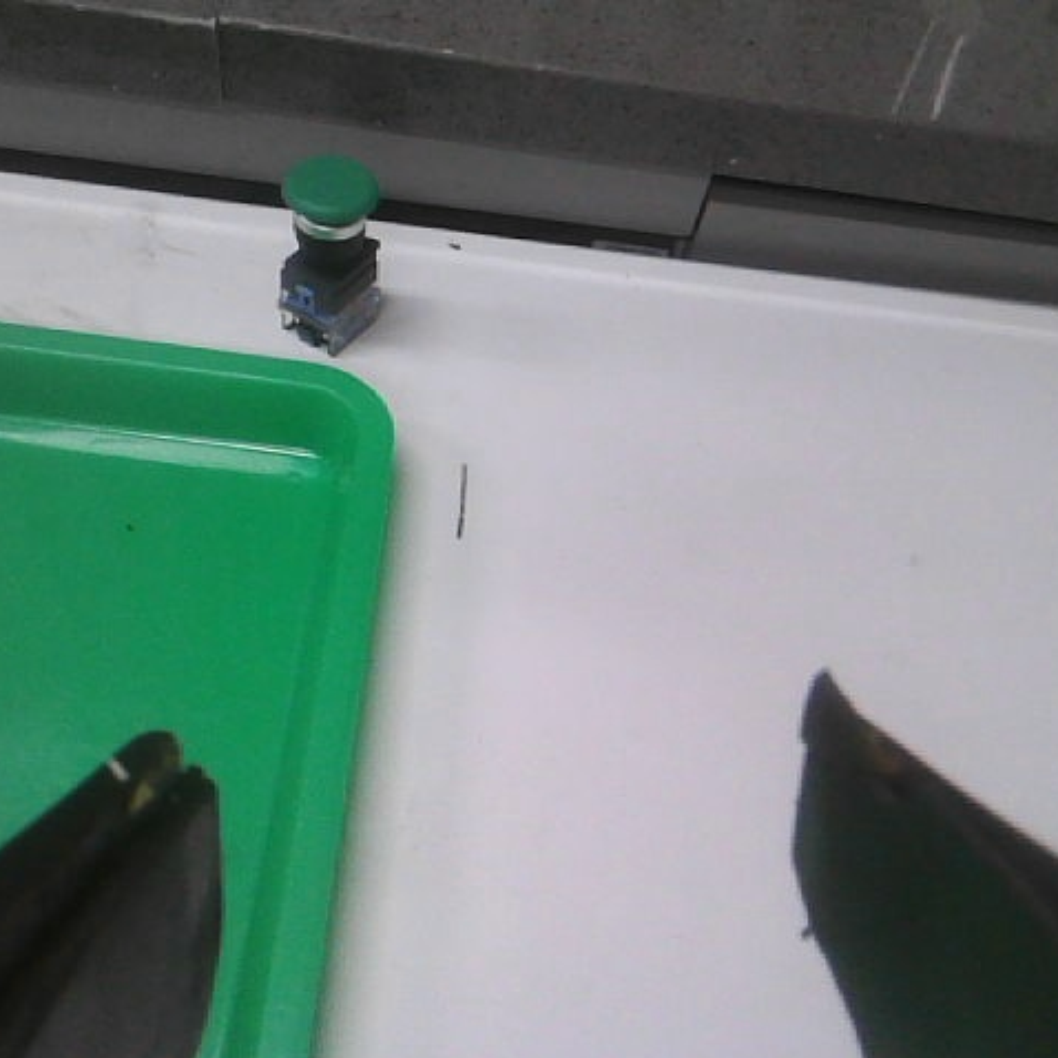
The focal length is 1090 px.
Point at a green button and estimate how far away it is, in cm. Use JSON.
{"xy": [330, 189], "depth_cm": 42.8}
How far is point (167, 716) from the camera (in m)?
0.365
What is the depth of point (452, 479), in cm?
44.5
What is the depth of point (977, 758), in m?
0.398
